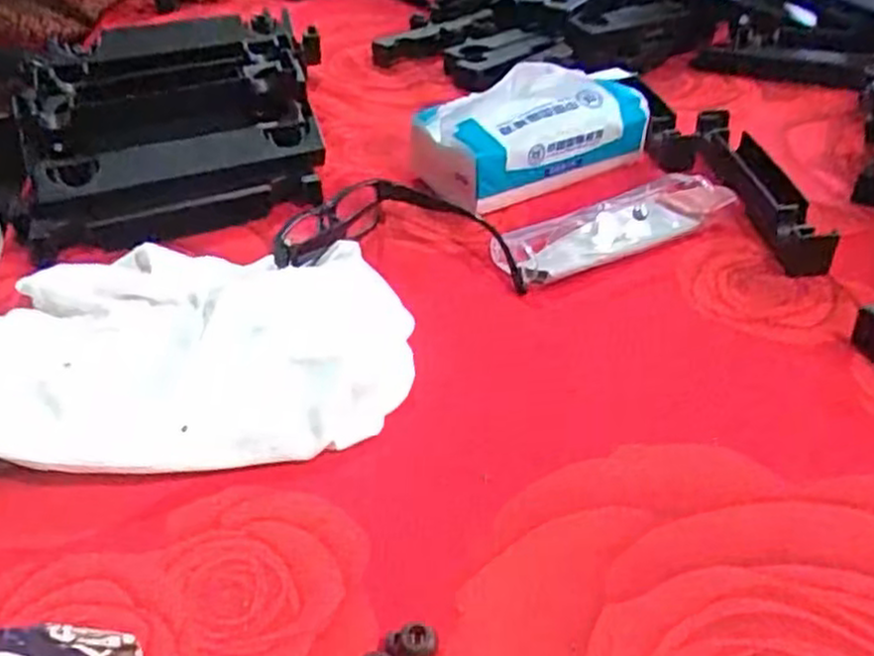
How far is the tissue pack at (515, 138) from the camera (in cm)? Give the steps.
Opposite edges: (413, 172), (640, 91)
True span ≈ 17.9 cm
Span in the image = √((640 − 413)² + (172 − 91)²) = 241 px
Focal length ≈ 760 px
Distance = focal length × true span ÷ span in the image = 760 × 17.9 ÷ 241 = 56.4 cm
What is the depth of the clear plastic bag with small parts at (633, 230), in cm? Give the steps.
Opposite edges: (518, 266), (730, 190)
True span ≈ 14.7 cm
Span in the image = √((730 − 518)² + (266 − 190)²) = 225 px
Distance = focal length × true span ÷ span in the image = 760 × 14.7 ÷ 225 = 49.7 cm
